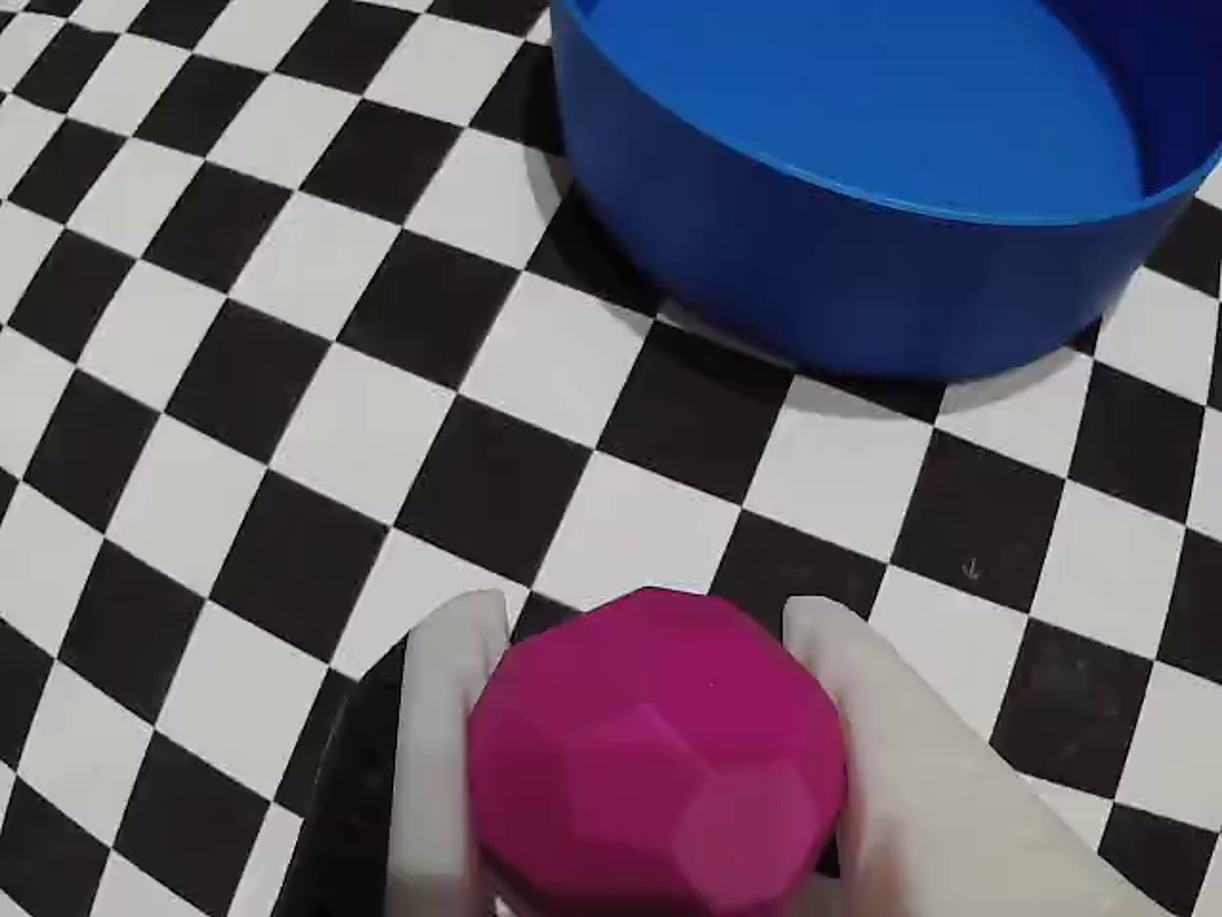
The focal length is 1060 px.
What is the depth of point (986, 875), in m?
0.070
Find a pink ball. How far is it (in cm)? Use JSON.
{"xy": [655, 768], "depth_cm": 7.5}
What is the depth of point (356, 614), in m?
0.127
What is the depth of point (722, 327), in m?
0.141
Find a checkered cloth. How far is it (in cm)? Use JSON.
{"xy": [337, 371], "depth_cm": 13.8}
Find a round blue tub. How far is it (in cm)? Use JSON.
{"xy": [1058, 123], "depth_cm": 15.8}
